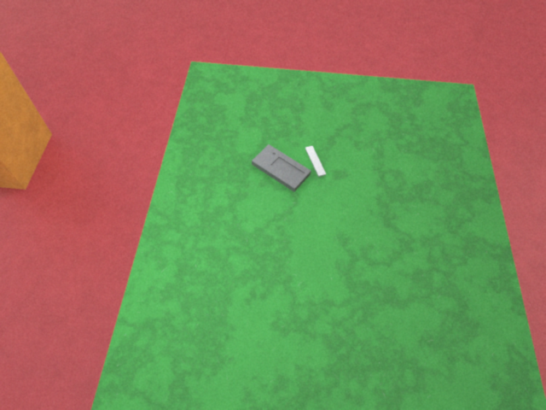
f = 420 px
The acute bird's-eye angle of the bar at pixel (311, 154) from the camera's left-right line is 72 deg.
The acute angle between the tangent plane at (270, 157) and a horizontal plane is 2 deg.
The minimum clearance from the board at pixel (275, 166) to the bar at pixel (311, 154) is 1.6 cm.
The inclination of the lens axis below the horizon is 58 deg.
